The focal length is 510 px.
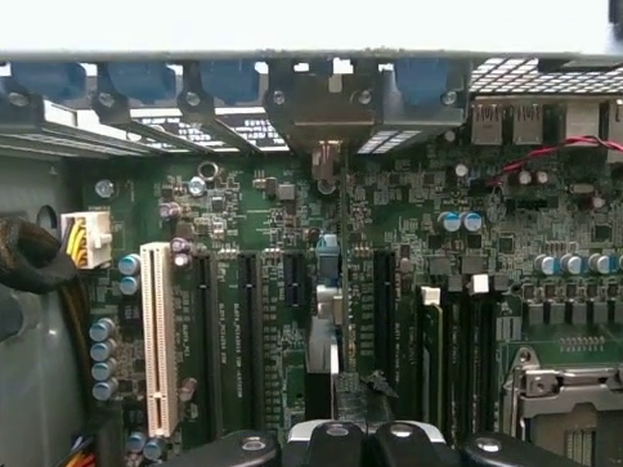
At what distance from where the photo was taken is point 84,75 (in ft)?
0.378

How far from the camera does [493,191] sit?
228 mm

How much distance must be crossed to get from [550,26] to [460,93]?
0.042m

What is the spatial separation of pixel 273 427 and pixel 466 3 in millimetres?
211

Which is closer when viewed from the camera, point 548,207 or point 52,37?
point 52,37

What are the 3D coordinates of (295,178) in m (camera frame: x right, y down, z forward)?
(-0.007, -0.025, 0.231)

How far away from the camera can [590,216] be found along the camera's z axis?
0.756 ft

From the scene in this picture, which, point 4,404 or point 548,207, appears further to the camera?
point 548,207

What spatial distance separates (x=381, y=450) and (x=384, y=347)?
13.4 cm

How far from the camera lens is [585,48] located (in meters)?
0.079

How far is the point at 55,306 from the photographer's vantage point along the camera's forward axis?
224mm

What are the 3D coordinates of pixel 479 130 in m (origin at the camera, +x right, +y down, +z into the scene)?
(0.072, -0.044, 0.214)

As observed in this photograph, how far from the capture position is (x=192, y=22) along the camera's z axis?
0.079 meters

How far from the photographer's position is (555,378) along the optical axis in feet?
0.764

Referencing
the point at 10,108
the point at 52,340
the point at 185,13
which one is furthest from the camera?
the point at 52,340

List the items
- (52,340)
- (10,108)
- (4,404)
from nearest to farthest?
(10,108)
(4,404)
(52,340)

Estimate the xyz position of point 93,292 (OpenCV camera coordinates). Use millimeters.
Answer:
(-99, 27, 235)

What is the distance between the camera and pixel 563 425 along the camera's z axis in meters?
0.236

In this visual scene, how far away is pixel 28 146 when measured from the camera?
16.9cm

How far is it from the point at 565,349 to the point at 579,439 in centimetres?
4.5

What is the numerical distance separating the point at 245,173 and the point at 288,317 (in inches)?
2.72

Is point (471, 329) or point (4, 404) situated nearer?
point (4, 404)

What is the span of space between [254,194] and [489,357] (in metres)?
0.133
